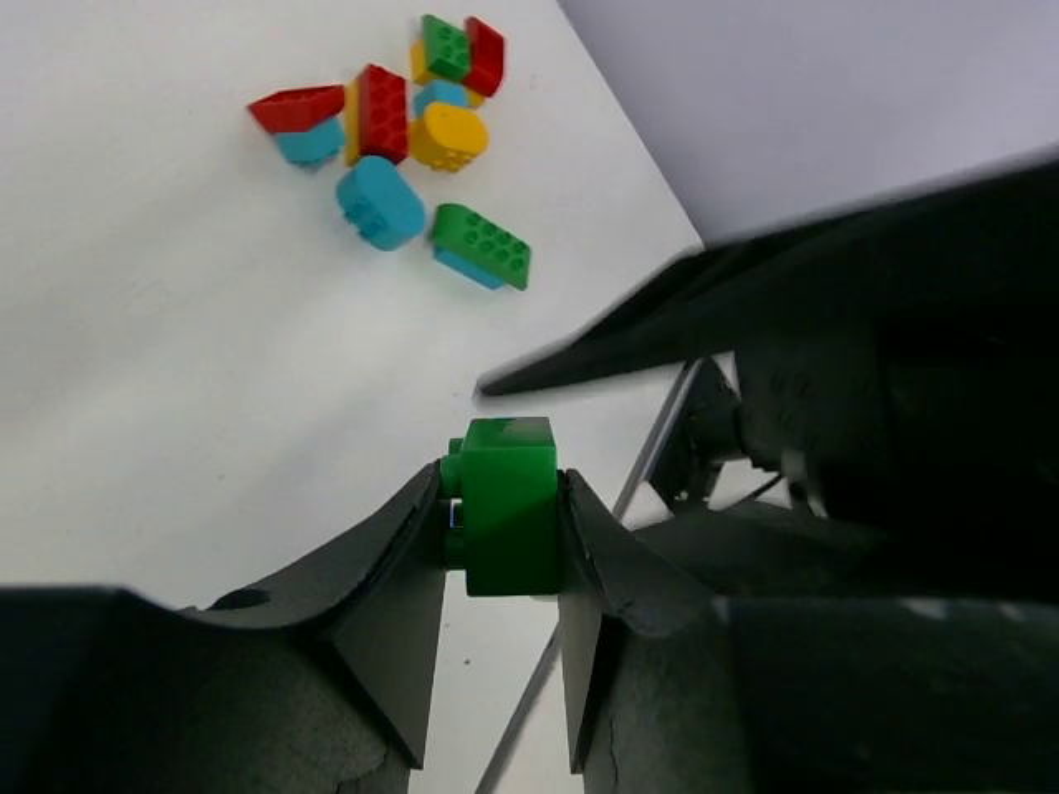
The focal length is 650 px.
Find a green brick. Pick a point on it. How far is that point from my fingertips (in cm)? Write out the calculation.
Where the fingertips would meet: at (501, 478), depth ≈ 14.9 cm
Green brick: at (460, 230), depth ≈ 49.1 cm
Ahead = object depth - fingertip depth = 49.1 - 14.9 = 34.2 cm
Right of the fingertips ≈ -4.4 cm
Down from the fingertips ≈ -14.7 cm
Total distance = sqrt(ahead^2 + right^2 + down^2) = sqrt(34.2^2 + (-4.4)^2 + (-14.7)^2) = 37.5 cm
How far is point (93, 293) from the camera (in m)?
0.348
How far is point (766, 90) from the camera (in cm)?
70.2
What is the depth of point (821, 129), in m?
0.706
